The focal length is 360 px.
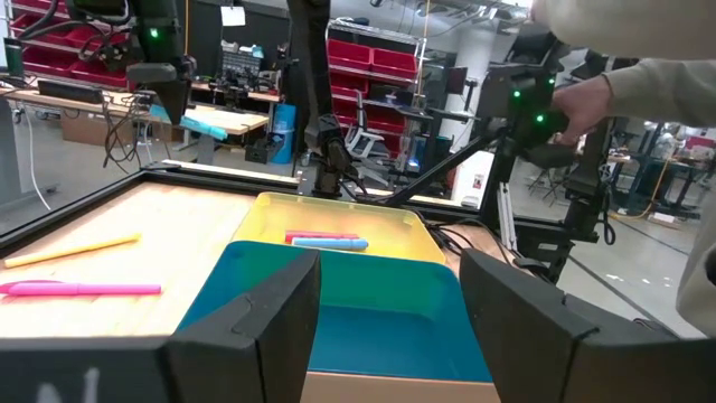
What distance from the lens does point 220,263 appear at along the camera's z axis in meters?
0.356

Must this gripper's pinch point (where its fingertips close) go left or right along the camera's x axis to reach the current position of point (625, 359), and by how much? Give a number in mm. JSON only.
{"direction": "right", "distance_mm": 26}

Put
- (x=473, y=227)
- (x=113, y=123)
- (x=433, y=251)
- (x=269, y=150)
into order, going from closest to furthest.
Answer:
(x=433, y=251) < (x=473, y=227) < (x=113, y=123) < (x=269, y=150)

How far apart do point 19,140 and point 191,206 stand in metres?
2.634

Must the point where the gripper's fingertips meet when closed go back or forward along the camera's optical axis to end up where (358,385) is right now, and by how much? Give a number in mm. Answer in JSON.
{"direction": "forward", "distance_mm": 124}

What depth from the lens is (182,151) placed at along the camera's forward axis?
296.6 cm

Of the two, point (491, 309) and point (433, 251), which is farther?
point (433, 251)

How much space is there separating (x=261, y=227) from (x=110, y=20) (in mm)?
352

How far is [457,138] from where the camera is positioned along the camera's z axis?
3.930 m

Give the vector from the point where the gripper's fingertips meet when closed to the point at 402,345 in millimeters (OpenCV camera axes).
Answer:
(34, 130, 273)

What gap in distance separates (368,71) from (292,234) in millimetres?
3573

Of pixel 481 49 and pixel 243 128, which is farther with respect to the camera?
pixel 481 49

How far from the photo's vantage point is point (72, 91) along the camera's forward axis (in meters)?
1.864

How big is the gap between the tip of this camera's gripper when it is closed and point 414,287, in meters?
0.334

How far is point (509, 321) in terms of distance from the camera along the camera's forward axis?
0.079 meters

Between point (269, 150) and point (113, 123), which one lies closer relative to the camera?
point (113, 123)

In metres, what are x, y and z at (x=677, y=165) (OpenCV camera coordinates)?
(3.966, -0.495, 4.485)

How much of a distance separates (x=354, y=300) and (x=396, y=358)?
0.292ft

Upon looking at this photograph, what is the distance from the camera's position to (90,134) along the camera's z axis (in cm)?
334.5

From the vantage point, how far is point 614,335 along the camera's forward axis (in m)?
0.058

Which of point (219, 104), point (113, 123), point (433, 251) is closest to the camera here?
point (433, 251)

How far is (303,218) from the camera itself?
0.615 m

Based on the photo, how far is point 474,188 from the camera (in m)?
3.904

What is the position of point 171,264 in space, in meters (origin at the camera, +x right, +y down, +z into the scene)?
(-0.239, 0.076, 0.455)

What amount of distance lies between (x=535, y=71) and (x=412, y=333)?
0.402 m

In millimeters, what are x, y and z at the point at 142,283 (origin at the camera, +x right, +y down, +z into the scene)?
(-247, 90, 406)

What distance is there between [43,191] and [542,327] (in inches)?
128.86
